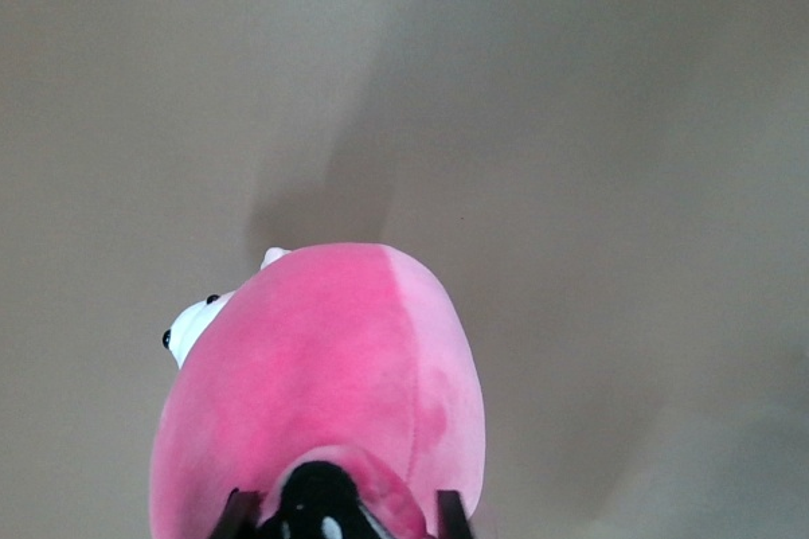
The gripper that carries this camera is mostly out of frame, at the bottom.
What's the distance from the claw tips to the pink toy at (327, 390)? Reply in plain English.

Measured from the fingertips, the pink toy at (327, 390) is 4.1 centimeters away.

